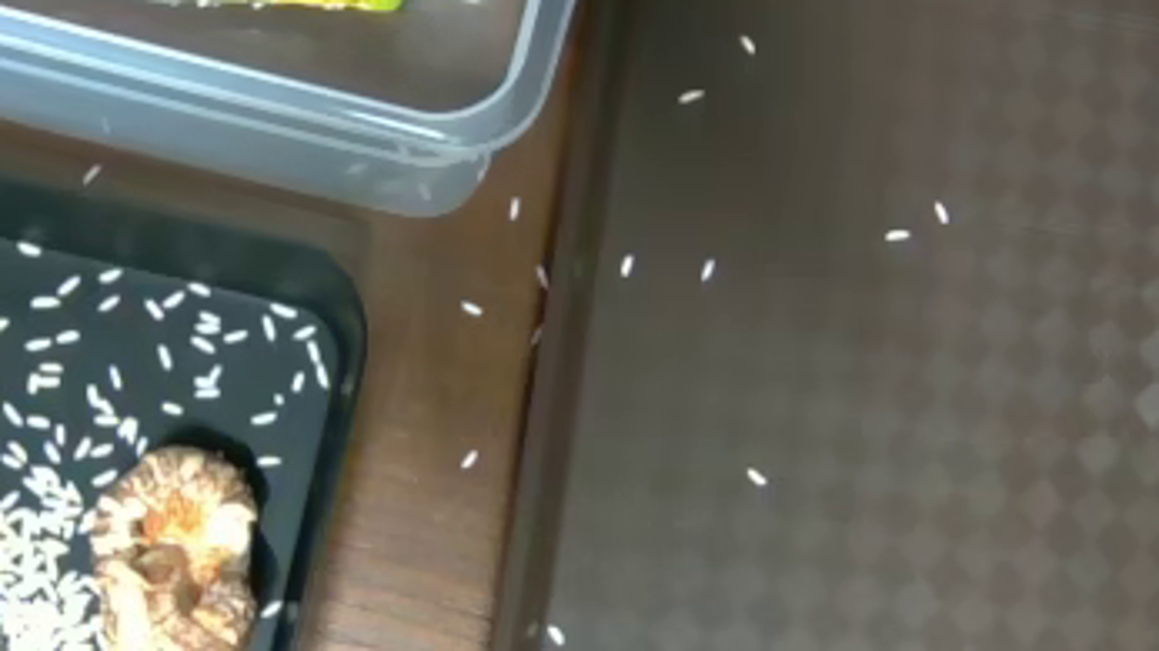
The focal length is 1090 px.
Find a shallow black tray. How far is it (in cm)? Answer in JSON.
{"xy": [1110, 412], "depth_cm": 33.3}
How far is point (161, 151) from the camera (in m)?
0.301
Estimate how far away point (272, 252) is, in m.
0.308
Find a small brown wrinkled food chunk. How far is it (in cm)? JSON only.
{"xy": [175, 512], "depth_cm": 28.2}
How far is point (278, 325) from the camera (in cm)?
30.6
